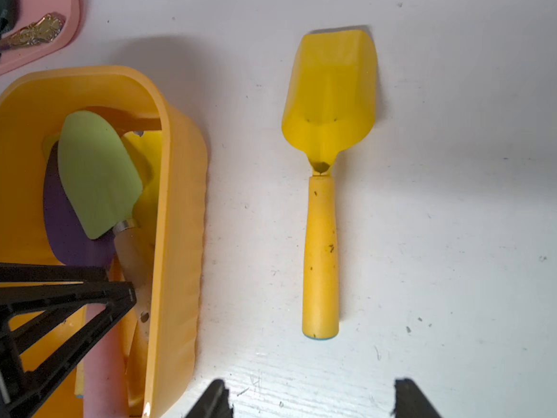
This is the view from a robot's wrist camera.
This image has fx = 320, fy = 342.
(1) Could you check whether the green blade at (102, 182) is right or left of the gripper in this image? Format: JSON
Solution: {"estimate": "left"}
(2) To get the green blade at (102, 182) over to the yellow blade at (328, 120), would it have to go right or left in the image? Format: JSON
Solution: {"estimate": "right"}
